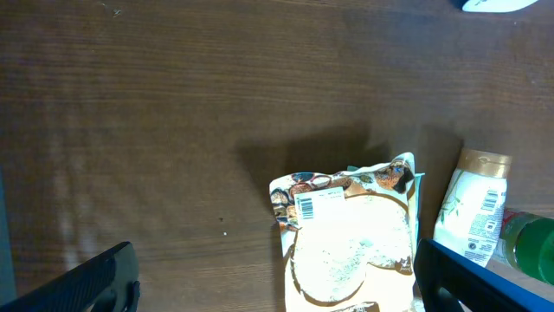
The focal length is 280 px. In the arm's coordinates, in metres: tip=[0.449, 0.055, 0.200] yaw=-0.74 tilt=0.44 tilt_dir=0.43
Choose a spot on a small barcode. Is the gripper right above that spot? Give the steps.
Small barcode: at (306, 206)
Going straight down, the gripper lands at: (241, 177)
Offset right in the picture ≈ 0.063 m
Offset up in the picture ≈ -0.026 m
Picture right, in the arm's axes = (cos(yaw), sin(yaw)) = (cos(-0.74), sin(-0.74)) = (0.738, -0.674)
Picture up, in the arm's axes = (-sin(yaw), cos(yaw)) = (0.674, 0.738)
Move = offset right · picture right + offset up · picture up = 0.063 · (0.738, -0.674) + (-0.026) · (0.674, 0.738) = (0.029, -0.062) m
Target = tip + move = (0.449, 0.055) + (0.029, -0.062) = (0.478, -0.007) m
Distance to move = √(0.029² + (-0.062)²) = 0.068 m
Lined up (within 0.02 m)? 0.068 ≥ 0.02, so no
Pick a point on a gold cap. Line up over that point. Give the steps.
Gold cap: at (486, 164)
Going straight down, the gripper lands at: (241, 177)
Offset right in the picture ≈ 0.262 m
Offset up in the picture ≈ 0.016 m
Picture right, in the arm's axes = (cos(yaw), sin(yaw)) = (cos(-0.74), sin(-0.74)) = (0.738, -0.674)
Picture up, in the arm's axes = (-sin(yaw), cos(yaw)) = (0.674, 0.738)
Move = offset right · picture right + offset up · picture up = 0.262 · (0.738, -0.674) + 0.016 · (0.674, 0.738) = (0.204, -0.165) m
Target = tip + move = (0.449, 0.055) + (0.204, -0.165) = (0.653, -0.110) m
Distance to move = √(0.204² + (-0.165)²) = 0.262 m
Lined up before moving (within 0.02 m)? 0.262 ≥ 0.02, so no
